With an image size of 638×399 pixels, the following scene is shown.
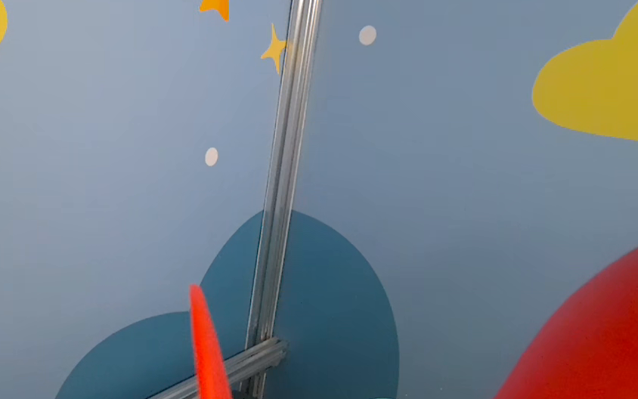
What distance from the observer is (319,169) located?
0.836 meters

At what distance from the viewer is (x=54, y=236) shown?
1.690 feet

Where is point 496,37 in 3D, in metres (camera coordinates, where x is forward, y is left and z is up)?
(0.703, -0.212, 0.180)

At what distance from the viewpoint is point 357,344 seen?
2.710ft

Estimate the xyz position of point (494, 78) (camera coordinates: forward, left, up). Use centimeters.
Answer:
(70.7, -21.3, 13.4)

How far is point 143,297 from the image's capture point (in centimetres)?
65.3

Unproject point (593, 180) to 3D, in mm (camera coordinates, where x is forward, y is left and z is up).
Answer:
(662, -314, 14)

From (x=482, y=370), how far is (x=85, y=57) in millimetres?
631

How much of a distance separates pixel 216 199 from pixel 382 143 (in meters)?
0.256

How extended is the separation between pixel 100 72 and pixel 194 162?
18.7 cm

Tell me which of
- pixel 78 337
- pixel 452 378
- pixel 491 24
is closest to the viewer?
pixel 78 337

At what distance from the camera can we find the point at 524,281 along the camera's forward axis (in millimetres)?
704

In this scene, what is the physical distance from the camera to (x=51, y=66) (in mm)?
477

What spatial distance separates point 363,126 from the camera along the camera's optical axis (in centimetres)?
79.4

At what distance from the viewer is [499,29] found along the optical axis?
0.702 m

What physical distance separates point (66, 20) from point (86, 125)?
9.8 cm

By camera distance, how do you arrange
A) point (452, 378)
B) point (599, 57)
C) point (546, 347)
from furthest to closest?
point (452, 378)
point (599, 57)
point (546, 347)

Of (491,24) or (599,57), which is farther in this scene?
(491,24)

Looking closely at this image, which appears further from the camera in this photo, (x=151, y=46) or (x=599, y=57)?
(x=599, y=57)

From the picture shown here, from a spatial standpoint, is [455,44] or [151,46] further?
[455,44]

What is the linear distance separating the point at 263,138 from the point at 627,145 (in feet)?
1.522

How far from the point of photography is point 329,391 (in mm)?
858

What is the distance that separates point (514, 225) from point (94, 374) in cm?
57.4
